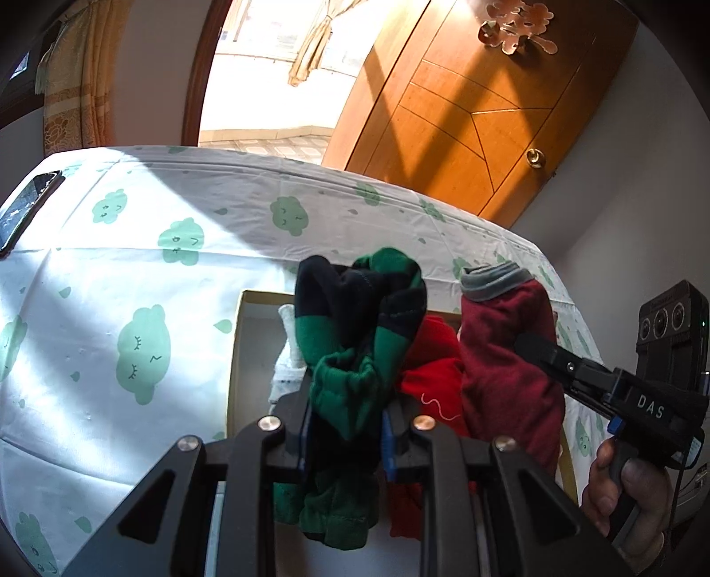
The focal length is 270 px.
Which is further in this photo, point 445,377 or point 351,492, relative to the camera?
point 445,377

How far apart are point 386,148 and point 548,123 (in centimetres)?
63.0

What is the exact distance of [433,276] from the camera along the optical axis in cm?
28.9

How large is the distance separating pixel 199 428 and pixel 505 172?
0.921 meters

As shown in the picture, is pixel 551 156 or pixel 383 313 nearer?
pixel 383 313

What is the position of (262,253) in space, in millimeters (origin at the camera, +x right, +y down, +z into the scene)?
(-71, -42, 215)

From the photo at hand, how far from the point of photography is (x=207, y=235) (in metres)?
0.203

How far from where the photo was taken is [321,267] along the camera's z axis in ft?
0.318

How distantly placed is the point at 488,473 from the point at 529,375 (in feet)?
0.283

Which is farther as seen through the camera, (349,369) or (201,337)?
(201,337)

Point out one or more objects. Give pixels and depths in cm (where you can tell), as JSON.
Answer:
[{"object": "phone", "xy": [25, 213]}, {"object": "wooden door", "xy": [466, 133], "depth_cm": 70.1}, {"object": "open cardboard-coloured drawer box", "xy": [242, 310], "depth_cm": 16.1}, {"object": "bright red garment", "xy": [434, 369], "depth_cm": 15.4}]

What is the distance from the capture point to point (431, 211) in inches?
15.90

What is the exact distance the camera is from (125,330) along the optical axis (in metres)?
0.131

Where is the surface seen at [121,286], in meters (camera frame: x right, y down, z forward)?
(-0.162, -0.013, 0.145)

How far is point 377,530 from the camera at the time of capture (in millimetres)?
118

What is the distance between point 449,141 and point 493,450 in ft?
3.155

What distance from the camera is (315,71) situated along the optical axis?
1602 millimetres

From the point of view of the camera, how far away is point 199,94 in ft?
1.807
